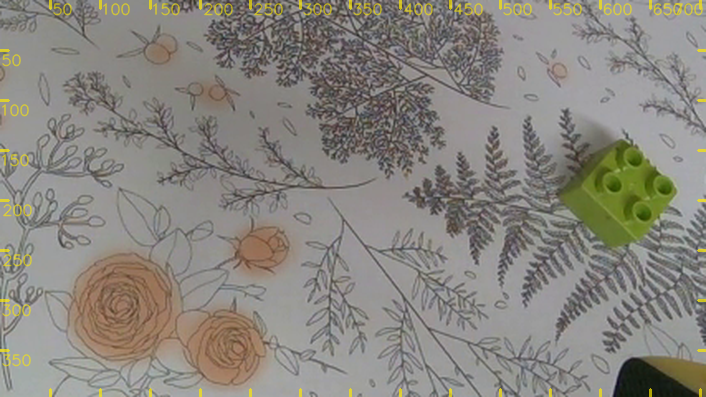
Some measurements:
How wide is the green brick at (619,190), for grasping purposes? approximately 0.033 m
